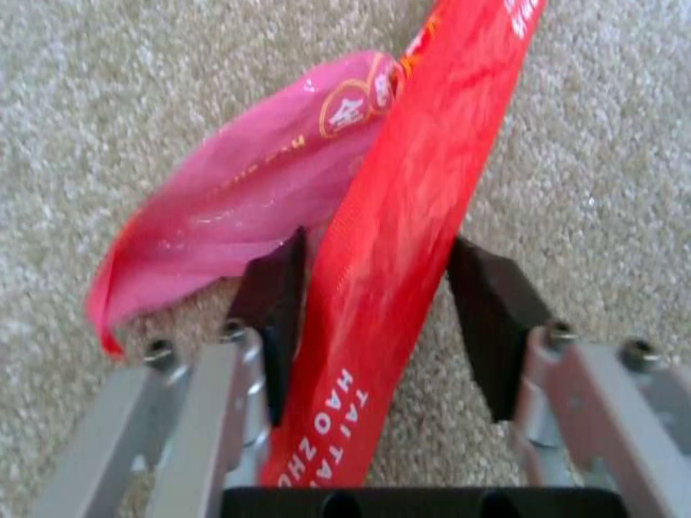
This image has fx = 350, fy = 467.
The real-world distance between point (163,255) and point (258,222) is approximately 35 mm.
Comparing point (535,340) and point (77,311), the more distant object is point (77,311).
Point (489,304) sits 95 mm from the camera.
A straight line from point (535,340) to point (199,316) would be 110 mm long.
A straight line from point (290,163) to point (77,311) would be 90 mm long.
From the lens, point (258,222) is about 132 mm away.
